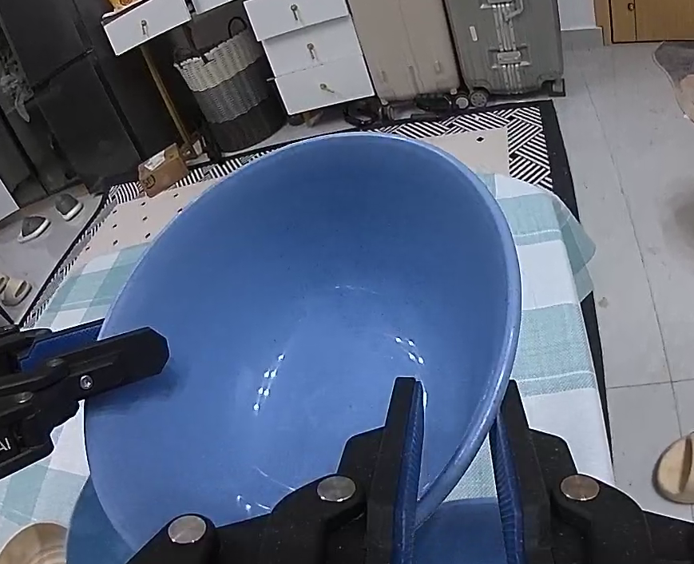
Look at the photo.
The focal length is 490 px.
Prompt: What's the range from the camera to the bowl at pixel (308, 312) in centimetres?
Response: 23.2 centimetres

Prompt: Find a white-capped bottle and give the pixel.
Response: I'd need a view that shows the white-capped bottle, and this one doesn't.

